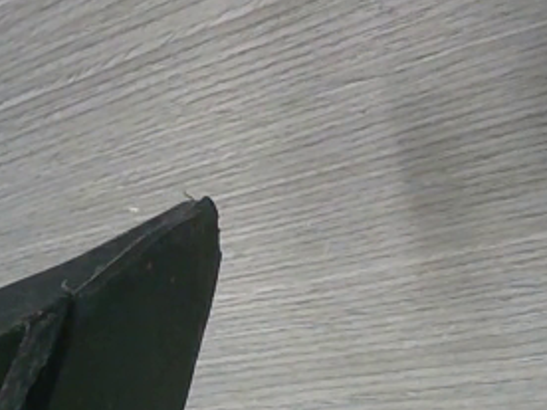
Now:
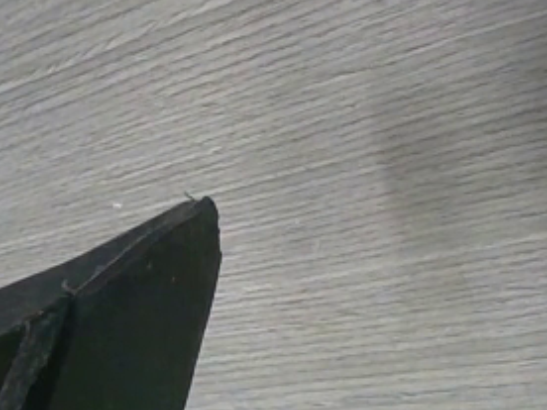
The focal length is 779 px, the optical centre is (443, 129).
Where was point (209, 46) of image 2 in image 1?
[225, 55]
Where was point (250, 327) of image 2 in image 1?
[261, 327]
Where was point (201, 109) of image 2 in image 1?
[216, 116]
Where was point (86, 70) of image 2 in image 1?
[106, 79]
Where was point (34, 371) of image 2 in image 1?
on the gripper
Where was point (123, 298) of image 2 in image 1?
on the gripper
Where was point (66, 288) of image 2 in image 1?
on the gripper
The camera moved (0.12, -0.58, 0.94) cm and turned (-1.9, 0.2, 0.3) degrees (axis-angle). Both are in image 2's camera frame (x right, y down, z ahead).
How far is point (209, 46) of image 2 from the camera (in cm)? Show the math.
Same point in image 1: (225, 55)
Lens distortion: small
Corrected for the turn = (225, 55) rotated by (1.9, -0.2, -0.3) degrees = (221, 30)
Disparity in y = 30 - 46 = -16 px
Pixels from centre = 30 - 129 = -99 px
Depth = (focal length · move down - pixels from centre · move ahead) / disparity = (779 · (-0.58) - (-99) · 0.94) / (-16) = (-451.82 - (-93.06)) / (-16) = -358.76 / (-16) = 22.4 cm
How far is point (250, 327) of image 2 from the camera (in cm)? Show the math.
Same point in image 1: (261, 327)
Lens distortion: small
Corrected for the turn = (261, 327) rotated by (1.9, -0.2, -0.3) degrees = (261, 301)
Disparity in y = 301 - 327 = -26 px
Pixels from centre = 301 - 129 = 172 px
Depth = (focal length · move down - pixels from centre · move ahead) / disparity = (779 · (-0.58) - 172 · 0.94) / (-26) = (-451.82 - 161.68) / (-26) = -613.5 / (-26) = 23.6 cm
